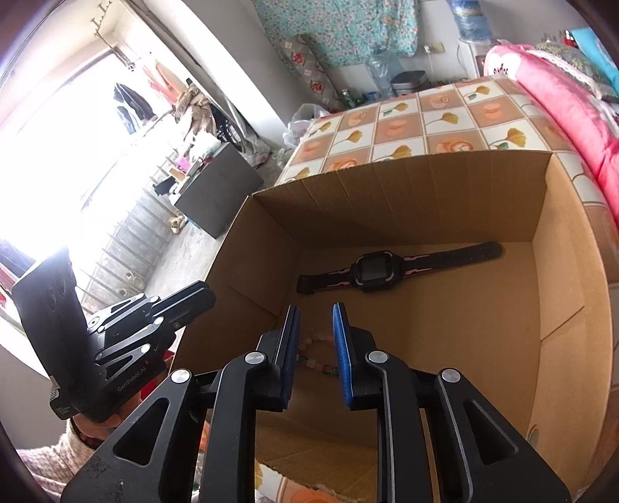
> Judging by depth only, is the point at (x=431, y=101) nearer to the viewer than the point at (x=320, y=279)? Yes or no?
no
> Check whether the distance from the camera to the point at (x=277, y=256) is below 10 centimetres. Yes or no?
no
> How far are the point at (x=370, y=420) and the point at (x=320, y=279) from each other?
16.3 centimetres
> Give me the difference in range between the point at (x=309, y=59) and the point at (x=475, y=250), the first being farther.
123.9 centimetres
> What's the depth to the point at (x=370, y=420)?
17.1 centimetres
